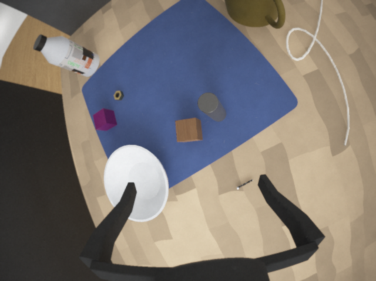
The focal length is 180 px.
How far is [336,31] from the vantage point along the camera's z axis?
0.19 m

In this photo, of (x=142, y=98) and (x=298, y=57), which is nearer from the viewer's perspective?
(x=298, y=57)

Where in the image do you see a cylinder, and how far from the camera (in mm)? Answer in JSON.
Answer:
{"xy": [211, 106], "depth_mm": 181}

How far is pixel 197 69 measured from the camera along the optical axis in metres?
0.26

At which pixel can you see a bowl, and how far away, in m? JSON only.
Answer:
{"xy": [144, 178], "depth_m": 0.283}

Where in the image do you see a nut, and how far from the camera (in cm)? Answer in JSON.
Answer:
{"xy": [117, 95], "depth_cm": 30.6}

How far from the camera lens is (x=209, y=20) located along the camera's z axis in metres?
0.26

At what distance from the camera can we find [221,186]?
9.85 inches

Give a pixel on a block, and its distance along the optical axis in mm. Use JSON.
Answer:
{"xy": [189, 130], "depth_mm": 235}

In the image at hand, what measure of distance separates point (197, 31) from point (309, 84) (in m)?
0.19

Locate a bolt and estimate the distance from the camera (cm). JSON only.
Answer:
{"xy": [243, 184], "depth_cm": 23.7}

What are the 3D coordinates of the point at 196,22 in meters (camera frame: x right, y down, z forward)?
(0.015, -0.202, 0.265)

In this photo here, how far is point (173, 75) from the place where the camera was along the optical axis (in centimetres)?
27.5

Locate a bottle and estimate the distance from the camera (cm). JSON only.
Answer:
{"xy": [67, 54], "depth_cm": 25.8}

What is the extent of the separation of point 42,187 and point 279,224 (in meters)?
0.62

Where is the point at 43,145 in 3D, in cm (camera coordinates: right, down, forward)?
(-49.1, 1.7, 48.2)

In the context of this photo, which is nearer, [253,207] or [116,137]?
[253,207]

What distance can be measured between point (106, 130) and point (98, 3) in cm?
44.3

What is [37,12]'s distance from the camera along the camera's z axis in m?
0.31

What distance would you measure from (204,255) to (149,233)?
0.10 m

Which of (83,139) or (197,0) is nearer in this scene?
(197,0)

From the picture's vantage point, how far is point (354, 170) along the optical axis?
0.18m

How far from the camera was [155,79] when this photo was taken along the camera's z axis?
28.5 centimetres
